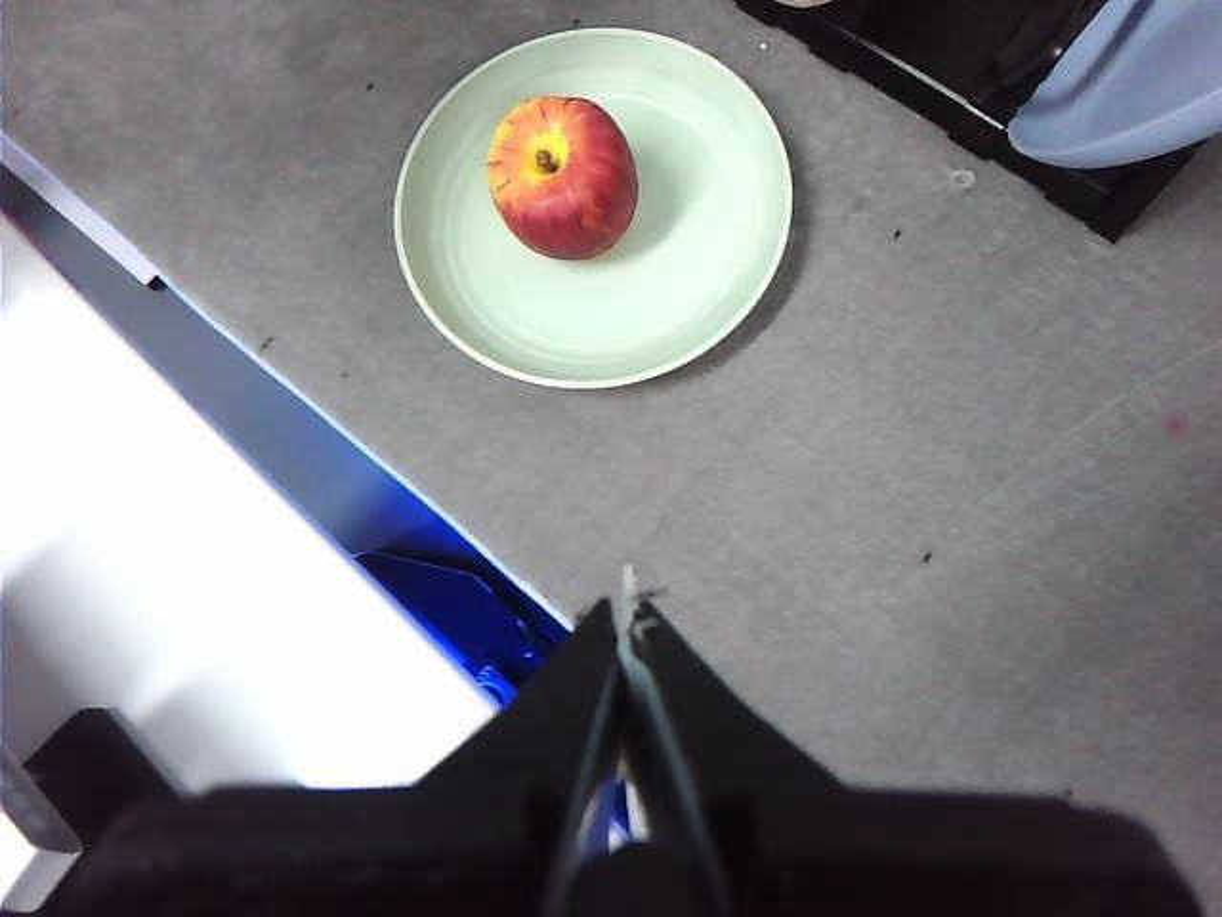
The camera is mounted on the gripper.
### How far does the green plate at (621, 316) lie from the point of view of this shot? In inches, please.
17.1 in

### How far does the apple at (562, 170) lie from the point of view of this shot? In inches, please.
15.2 in

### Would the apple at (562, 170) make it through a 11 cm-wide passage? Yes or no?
yes

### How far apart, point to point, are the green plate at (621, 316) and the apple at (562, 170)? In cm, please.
7.9 cm

